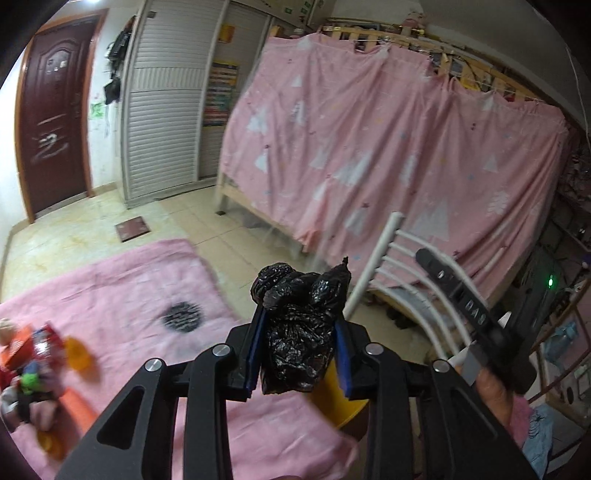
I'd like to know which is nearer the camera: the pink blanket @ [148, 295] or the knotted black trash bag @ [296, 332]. The knotted black trash bag
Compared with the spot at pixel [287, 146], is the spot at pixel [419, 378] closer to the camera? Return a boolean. True
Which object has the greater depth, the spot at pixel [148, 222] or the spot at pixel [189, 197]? The spot at pixel [189, 197]
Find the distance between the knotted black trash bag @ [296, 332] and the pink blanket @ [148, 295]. About 25.9 cm
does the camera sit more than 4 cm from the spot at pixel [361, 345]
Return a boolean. True
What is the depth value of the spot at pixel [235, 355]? About 7.5 cm
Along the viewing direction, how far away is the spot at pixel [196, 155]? About 190.8 cm
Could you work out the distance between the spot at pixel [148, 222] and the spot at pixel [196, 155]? About 82.2 cm
